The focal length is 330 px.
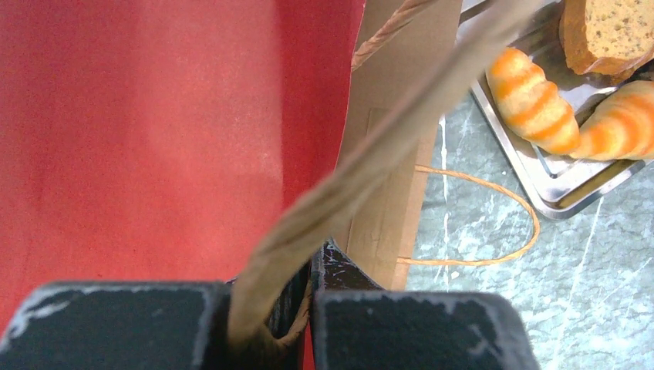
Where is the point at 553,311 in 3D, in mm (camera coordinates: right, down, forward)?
(247, 135, 357)

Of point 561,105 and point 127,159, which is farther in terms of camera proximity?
point 561,105

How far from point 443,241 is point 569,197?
0.519 feet

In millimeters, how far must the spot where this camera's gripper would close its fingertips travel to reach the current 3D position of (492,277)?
280

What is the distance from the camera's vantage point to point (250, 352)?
0.050 meters

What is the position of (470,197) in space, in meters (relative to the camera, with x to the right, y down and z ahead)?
(0.152, 0.011, 0.348)

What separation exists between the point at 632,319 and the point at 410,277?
10.67 inches

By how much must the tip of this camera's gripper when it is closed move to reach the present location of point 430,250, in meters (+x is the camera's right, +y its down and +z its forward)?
(0.113, 0.047, 0.189)

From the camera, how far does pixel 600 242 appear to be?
0.370m

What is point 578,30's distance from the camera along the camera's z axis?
331mm

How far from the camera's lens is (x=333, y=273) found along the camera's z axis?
8.7 cm

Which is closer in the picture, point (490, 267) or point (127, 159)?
point (127, 159)

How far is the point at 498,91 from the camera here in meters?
0.337

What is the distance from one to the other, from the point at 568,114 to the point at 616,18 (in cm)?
10.5

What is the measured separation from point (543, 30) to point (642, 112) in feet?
0.429

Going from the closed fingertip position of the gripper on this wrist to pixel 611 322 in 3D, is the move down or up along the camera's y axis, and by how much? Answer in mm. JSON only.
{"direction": "down", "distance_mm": 134}

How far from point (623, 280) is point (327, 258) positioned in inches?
17.43

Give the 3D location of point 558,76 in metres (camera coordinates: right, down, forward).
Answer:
(0.261, -0.124, 0.369)

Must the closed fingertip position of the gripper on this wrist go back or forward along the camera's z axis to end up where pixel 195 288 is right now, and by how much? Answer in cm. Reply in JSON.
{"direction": "back", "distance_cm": 11.5}

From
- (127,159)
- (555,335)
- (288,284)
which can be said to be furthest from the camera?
(555,335)

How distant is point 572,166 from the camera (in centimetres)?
36.8

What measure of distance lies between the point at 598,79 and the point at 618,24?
6.2 cm

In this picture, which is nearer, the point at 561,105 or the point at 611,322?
the point at 561,105

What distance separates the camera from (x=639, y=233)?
1.245 ft

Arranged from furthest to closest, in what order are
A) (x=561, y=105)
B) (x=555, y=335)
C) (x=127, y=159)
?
(x=555, y=335)
(x=561, y=105)
(x=127, y=159)

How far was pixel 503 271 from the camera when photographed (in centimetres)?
35.0

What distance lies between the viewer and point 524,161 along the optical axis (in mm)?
359
